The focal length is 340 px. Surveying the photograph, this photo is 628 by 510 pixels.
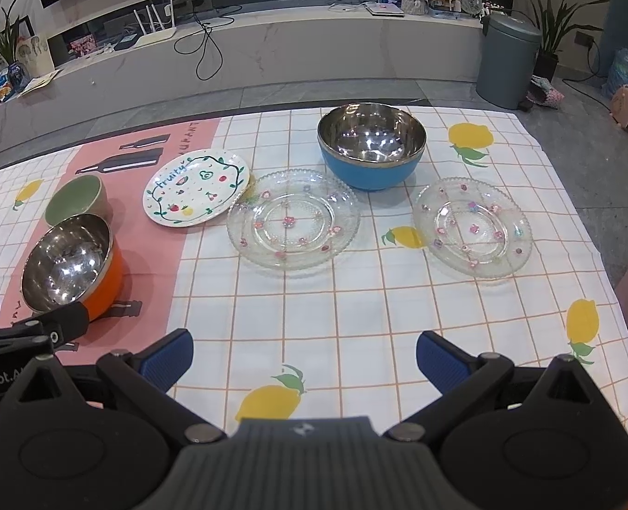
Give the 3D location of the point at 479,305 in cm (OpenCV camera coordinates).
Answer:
(16.6, 5.1, 31.9)

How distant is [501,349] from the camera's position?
0.289 metres

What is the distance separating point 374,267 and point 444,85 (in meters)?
1.426

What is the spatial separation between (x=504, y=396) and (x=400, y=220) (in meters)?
0.323

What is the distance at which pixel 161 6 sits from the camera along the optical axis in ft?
3.908

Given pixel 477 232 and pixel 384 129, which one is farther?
pixel 384 129

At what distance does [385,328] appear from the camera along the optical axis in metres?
0.313

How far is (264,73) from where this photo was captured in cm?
136.7

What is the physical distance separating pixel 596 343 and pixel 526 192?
228 millimetres

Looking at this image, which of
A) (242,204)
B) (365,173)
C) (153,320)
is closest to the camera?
(153,320)

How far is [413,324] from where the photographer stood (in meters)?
0.313

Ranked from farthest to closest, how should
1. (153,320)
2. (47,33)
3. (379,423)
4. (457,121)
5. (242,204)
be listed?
1. (47,33)
2. (457,121)
3. (242,204)
4. (153,320)
5. (379,423)

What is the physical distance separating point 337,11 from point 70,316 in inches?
62.17

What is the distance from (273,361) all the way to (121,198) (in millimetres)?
327

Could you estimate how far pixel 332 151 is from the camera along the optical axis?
36.3 cm

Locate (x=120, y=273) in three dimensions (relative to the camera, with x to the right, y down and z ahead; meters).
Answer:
(-0.200, 0.020, 0.319)

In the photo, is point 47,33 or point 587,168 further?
point 47,33

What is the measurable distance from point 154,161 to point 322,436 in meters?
0.520

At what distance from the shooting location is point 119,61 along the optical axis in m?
1.206

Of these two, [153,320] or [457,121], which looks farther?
[457,121]

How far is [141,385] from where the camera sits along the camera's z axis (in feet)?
0.230

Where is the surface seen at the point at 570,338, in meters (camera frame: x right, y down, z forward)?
(0.272, 0.089, 0.285)

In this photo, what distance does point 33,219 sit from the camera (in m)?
0.433
